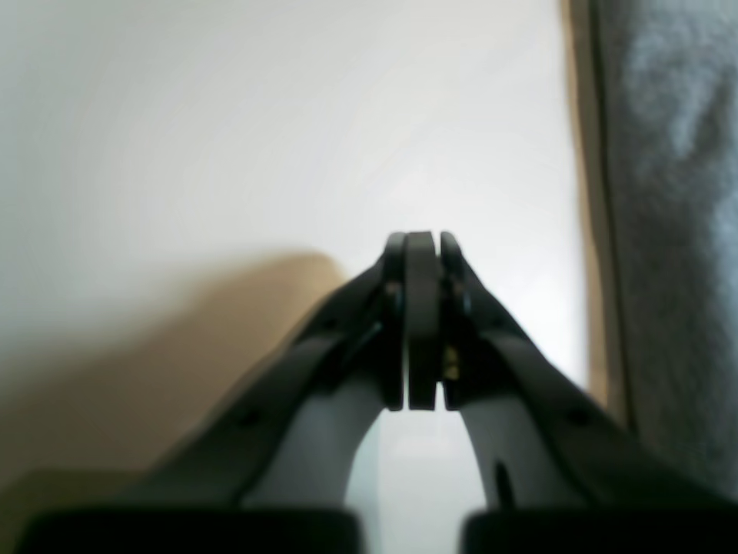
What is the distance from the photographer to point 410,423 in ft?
0.456

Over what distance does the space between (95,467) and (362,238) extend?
103 mm

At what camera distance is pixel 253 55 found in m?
0.149

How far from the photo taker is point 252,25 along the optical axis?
15.1 centimetres

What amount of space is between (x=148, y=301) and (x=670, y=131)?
20.2 cm

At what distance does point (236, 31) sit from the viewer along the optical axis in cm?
14.9

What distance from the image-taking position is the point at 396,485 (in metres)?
0.134

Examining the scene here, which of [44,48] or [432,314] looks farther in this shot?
[44,48]

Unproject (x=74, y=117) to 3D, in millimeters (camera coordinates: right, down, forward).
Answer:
(-90, -49, 139)

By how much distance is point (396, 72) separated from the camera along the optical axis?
156 mm

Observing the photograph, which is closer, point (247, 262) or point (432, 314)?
point (432, 314)

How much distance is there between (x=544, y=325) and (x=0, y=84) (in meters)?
0.193

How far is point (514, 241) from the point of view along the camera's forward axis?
153 millimetres

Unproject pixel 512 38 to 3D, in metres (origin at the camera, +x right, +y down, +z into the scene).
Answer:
(0.059, -0.097, 0.165)

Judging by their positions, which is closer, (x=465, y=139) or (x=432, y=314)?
(x=432, y=314)

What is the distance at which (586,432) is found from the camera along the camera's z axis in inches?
2.24

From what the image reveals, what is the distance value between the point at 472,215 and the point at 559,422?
0.340ft

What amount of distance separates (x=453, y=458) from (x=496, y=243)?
0.255 feet

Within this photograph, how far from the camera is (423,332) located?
3.70 inches

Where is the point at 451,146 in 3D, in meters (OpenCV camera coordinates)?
(0.031, -0.049, 0.155)

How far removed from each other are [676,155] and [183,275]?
0.623 feet
